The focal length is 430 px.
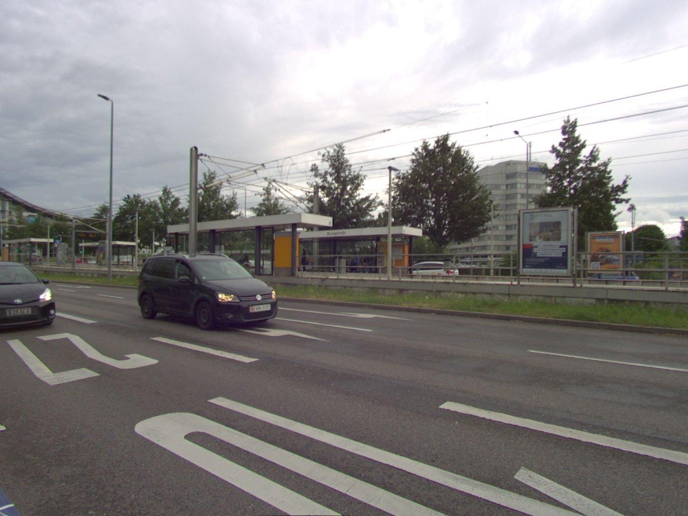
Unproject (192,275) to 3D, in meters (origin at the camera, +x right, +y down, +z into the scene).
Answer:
(-4.03, 0.46, 11.11)

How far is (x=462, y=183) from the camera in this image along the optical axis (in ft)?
121

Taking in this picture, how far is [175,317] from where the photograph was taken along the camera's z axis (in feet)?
31.7

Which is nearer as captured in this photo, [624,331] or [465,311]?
[624,331]

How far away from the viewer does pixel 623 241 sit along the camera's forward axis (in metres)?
20.3

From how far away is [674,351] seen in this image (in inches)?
280

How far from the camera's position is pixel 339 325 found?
973cm

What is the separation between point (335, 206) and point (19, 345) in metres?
37.9

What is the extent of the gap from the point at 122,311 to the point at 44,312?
282 centimetres

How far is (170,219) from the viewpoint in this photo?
64197 mm

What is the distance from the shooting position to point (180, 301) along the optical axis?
9.51 metres

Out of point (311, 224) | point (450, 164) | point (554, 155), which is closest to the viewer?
point (311, 224)

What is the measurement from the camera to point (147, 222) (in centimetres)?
6291

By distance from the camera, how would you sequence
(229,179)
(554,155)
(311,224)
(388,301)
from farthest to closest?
(554,155) > (229,179) > (311,224) > (388,301)

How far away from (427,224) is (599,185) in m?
15.0

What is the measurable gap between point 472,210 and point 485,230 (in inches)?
83.7

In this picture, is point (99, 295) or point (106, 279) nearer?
point (99, 295)

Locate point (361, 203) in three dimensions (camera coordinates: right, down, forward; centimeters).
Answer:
(181, -570, 4607)

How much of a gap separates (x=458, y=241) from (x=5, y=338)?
38552 millimetres

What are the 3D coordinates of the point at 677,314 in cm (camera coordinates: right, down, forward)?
(690, 114, 949)

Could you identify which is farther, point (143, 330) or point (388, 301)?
point (388, 301)

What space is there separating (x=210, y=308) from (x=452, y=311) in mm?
6171

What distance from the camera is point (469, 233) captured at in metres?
39.6
